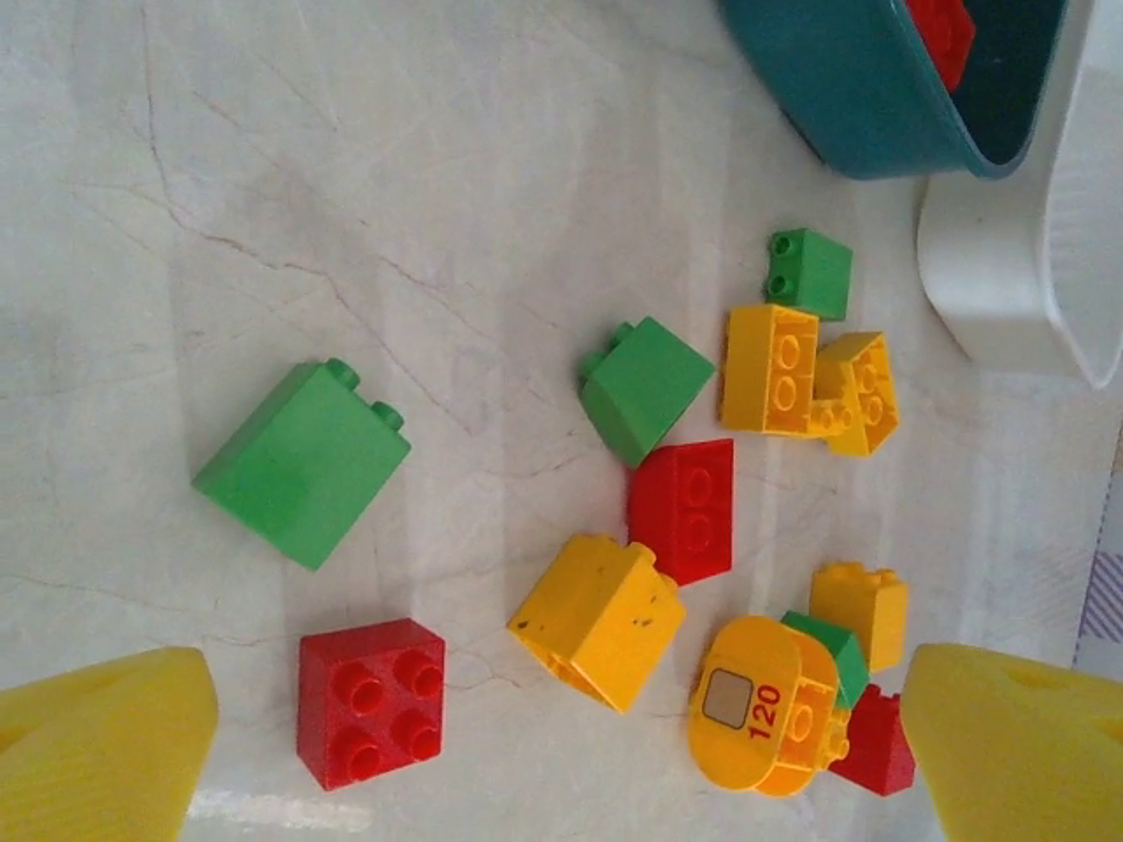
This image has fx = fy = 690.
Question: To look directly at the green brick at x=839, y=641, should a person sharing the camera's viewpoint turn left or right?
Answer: Right.

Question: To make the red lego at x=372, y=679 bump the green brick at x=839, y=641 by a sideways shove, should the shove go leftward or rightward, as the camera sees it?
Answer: Rightward.

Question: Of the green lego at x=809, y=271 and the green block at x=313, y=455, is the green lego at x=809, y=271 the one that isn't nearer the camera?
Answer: Yes.

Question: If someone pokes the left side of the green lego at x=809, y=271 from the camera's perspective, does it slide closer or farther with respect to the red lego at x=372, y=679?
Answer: Farther.

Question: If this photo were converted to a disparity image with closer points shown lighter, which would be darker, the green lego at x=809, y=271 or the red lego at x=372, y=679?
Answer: The green lego.

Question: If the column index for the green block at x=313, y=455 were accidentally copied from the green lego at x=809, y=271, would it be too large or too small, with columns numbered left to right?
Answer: Too large.

